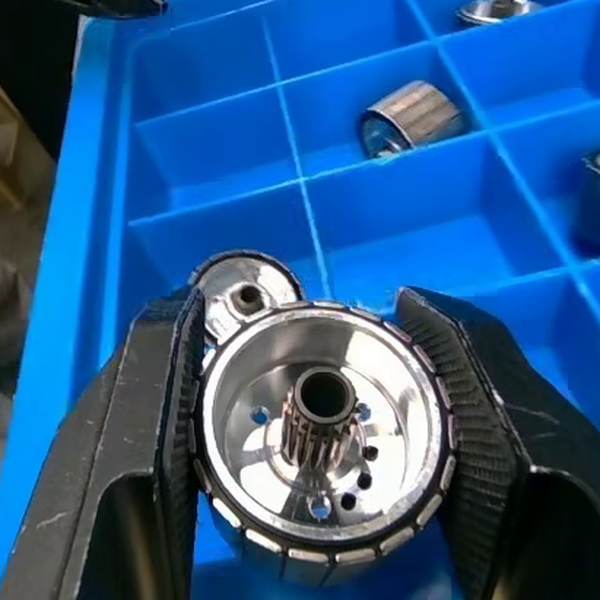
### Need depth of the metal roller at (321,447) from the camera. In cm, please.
7.3 centimeters

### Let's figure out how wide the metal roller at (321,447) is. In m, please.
0.033 meters

